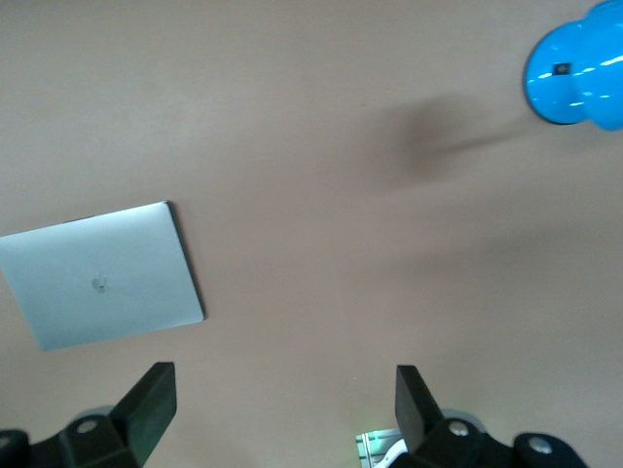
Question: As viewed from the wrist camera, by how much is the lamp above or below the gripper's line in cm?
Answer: 19.5 cm up.

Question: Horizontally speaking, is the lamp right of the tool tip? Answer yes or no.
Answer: Yes.

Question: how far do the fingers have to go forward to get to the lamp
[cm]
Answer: 21.5 cm.

